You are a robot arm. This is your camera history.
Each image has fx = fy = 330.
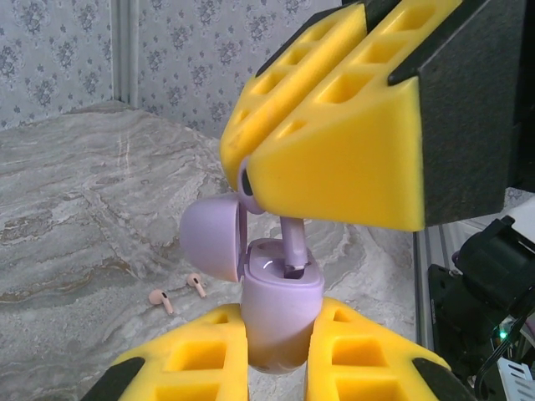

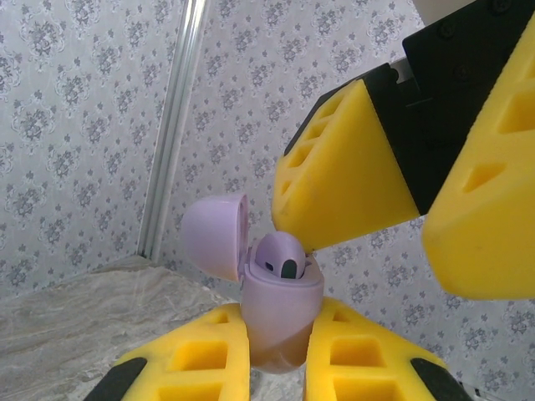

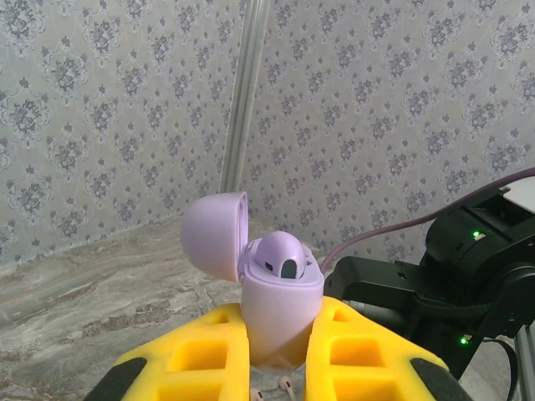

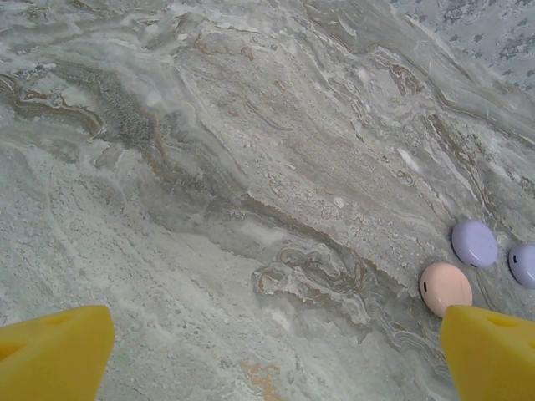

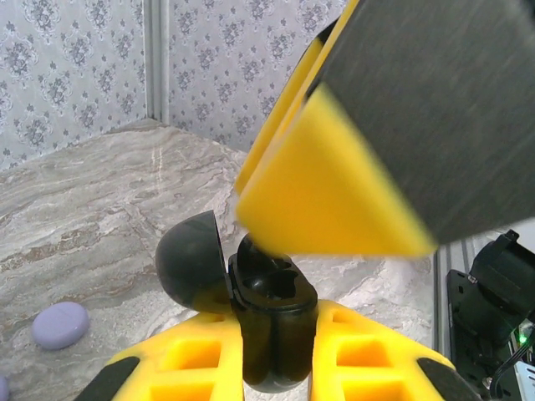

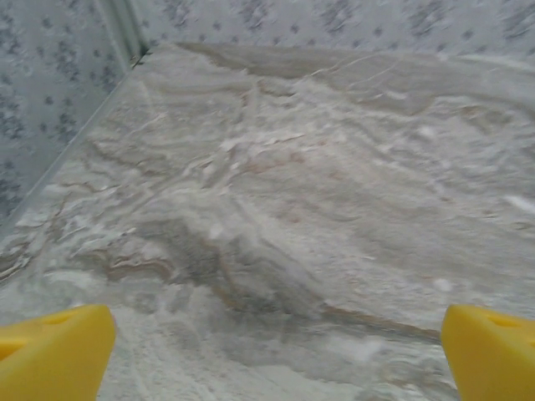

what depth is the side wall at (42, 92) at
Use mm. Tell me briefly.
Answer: Close to 383 millimeters.
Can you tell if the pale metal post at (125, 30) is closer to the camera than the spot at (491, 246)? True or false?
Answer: false
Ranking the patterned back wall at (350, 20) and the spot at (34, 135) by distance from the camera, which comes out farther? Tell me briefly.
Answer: It's the patterned back wall at (350, 20).
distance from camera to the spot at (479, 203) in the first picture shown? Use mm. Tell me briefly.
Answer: 82 millimeters or so.
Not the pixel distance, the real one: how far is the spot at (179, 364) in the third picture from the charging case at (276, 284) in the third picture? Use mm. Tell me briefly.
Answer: approx 26 millimeters
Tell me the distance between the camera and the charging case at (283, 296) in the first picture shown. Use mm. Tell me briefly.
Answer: Roughly 73 millimeters.
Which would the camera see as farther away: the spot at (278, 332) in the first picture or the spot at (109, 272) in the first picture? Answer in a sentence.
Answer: The more distant is the spot at (109, 272) in the first picture.
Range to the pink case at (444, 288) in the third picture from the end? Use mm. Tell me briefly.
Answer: It's roughly 281 millimeters from the lens.
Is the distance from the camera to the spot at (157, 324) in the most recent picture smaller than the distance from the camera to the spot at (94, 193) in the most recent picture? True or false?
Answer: true
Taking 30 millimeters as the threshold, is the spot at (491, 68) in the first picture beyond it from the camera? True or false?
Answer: true
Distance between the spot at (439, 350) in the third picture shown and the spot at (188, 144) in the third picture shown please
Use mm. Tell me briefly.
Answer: That's roughly 668 millimeters.
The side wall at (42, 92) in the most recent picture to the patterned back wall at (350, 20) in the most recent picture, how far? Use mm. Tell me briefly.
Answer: Just about 403 millimeters.
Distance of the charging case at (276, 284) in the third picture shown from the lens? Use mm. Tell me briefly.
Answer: Depth: 74 millimeters.
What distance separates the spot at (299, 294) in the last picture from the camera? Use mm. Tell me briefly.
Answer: Looks like 237 millimeters.
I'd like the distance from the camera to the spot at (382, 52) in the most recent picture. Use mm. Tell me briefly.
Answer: Maybe 444 millimeters.
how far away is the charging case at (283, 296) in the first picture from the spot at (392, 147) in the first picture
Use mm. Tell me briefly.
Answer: About 39 millimeters, straight-line.
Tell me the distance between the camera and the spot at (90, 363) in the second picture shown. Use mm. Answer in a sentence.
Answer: The camera is 464 millimeters from the spot at (90, 363) in the second picture shown.
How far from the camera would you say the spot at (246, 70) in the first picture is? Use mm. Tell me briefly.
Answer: About 694 millimeters.
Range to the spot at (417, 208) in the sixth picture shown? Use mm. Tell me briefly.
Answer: 279 millimeters or so.
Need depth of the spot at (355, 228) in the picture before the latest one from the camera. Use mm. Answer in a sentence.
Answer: The spot at (355, 228) in the picture before the latest one sits about 61 millimeters away.
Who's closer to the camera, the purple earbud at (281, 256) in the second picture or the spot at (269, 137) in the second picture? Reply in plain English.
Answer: The purple earbud at (281, 256) in the second picture, by the look of it.
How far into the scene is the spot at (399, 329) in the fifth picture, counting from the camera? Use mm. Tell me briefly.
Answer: I'd say 419 millimeters.
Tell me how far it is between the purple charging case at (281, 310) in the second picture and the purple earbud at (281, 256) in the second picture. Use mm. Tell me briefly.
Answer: About 13 millimeters apart.
